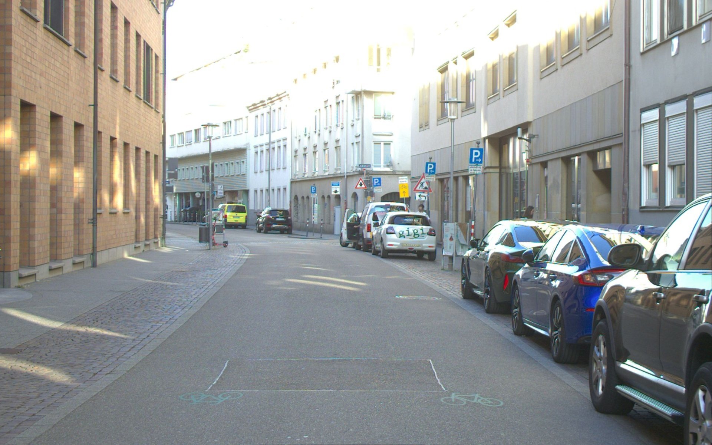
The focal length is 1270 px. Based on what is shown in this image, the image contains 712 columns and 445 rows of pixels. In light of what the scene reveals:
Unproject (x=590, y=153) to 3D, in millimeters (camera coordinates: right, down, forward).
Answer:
(5247, -1414, 28113)

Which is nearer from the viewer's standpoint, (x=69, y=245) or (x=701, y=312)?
(x=701, y=312)

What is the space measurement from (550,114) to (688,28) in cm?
1333

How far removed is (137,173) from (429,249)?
946 centimetres

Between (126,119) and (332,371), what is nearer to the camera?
(332,371)

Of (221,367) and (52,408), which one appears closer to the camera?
(52,408)

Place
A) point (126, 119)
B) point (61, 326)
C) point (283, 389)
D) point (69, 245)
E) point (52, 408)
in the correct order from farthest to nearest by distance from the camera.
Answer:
1. point (126, 119)
2. point (69, 245)
3. point (61, 326)
4. point (283, 389)
5. point (52, 408)

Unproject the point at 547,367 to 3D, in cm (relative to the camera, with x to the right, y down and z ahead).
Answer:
(189, 144, 1239)

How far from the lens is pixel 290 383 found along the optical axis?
11014 mm

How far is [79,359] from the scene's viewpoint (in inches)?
516

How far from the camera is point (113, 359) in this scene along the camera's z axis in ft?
42.4

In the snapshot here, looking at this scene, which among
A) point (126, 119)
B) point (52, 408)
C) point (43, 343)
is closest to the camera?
point (52, 408)

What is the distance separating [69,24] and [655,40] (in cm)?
1298

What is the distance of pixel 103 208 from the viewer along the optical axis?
32.0 metres

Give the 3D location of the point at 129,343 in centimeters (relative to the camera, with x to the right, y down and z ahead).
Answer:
(-256, 142, 1451)

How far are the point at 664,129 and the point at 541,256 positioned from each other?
756 centimetres

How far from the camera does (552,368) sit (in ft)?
40.6

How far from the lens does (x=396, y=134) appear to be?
228 feet

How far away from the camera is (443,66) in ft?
173

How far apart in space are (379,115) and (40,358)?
56612mm

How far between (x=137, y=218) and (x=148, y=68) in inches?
253

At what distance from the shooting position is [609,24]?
2665cm

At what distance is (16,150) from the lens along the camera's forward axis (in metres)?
22.7
